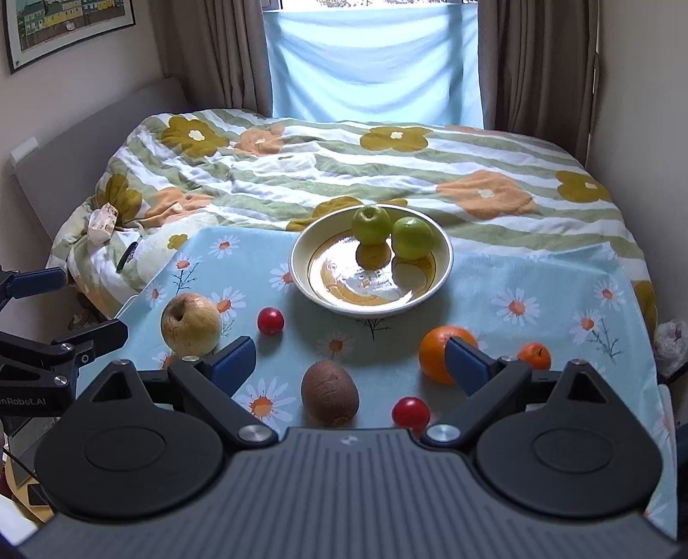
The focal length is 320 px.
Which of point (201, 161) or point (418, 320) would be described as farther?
point (201, 161)

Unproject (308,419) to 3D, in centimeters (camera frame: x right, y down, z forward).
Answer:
(-3.7, 14.2, 27.0)

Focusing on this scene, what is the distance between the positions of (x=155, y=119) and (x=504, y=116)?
160.3cm

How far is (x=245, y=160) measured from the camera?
1.16 meters

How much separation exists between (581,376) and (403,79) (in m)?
1.64

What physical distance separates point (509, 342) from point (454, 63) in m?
1.48

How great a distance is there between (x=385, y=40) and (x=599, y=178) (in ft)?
3.84

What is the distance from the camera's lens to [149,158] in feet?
3.49

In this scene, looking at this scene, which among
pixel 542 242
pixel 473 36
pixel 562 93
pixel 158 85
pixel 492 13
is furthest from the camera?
pixel 158 85

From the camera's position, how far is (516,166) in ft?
3.12

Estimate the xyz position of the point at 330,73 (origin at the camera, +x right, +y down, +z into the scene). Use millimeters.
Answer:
(-90, -993, 1449)

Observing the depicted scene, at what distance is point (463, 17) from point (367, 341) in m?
1.54

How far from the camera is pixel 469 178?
902 millimetres

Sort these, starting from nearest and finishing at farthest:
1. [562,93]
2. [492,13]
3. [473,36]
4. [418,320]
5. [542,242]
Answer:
[418,320], [542,242], [492,13], [562,93], [473,36]

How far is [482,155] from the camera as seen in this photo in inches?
39.51

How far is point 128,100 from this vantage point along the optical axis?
111.0cm

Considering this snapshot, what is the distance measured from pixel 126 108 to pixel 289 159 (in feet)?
3.00

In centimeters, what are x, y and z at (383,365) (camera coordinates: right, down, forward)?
(3.5, 10.0, 30.7)

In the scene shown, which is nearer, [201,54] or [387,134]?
[387,134]

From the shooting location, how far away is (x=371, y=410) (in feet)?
0.89

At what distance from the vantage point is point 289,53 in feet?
4.62

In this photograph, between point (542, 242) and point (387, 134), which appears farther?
point (387, 134)

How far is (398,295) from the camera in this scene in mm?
363
